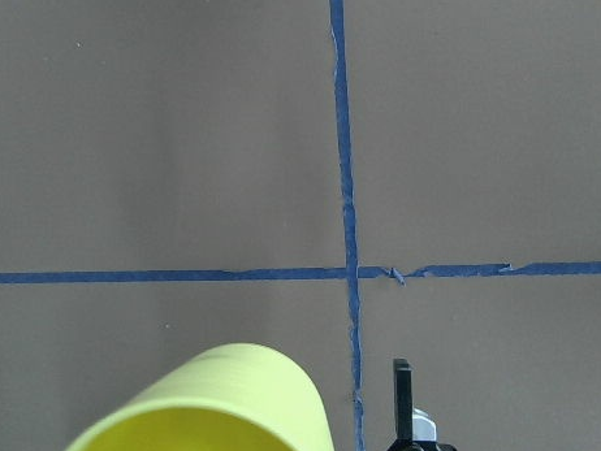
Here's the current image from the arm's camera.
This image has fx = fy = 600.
Input: How far from the camera would you say the point at column 104, row 237 is? (in meters) A rough figure will do. Tell me briefly.
Output: It's about 0.52 meters away.
Input: Depth reading at the point at column 471, row 263? (in meters) A rough figure will do. Tell me briefly.
Output: The depth is 0.49 meters.
Input: How far off is the point at column 411, row 428 from whoever took this picture? (in meters) A rough figure will do. Tell me briefly.
Output: Its depth is about 0.31 meters.
